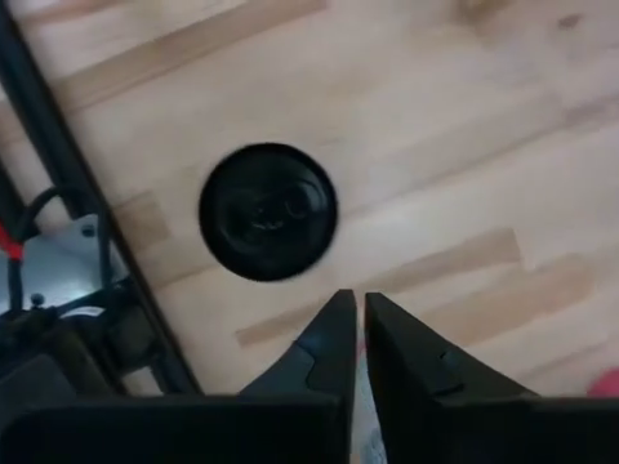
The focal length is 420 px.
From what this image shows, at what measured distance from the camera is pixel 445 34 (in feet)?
0.976

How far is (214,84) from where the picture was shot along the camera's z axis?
0.976ft

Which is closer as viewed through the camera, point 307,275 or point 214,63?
point 214,63

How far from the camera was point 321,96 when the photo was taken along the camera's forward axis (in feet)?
0.991

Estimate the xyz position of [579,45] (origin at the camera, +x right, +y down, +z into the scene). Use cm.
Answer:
(20.1, -13.9, 30.3)

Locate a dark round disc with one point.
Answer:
(270, 212)

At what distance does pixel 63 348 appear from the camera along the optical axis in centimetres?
19.6

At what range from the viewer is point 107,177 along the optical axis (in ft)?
1.004

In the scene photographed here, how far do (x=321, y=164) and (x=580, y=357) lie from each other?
0.278 m

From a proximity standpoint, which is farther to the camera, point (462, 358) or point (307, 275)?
point (307, 275)

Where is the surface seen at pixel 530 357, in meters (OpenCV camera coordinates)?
(0.189, 0.107, 0.347)

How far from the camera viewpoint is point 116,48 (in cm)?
29.0

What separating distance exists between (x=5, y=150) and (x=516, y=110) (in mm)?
370

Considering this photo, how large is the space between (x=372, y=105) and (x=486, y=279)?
166mm

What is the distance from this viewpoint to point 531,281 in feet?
1.099

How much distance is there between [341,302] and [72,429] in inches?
2.57

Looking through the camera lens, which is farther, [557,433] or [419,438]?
[419,438]

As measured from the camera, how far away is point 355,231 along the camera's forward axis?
1.053 ft
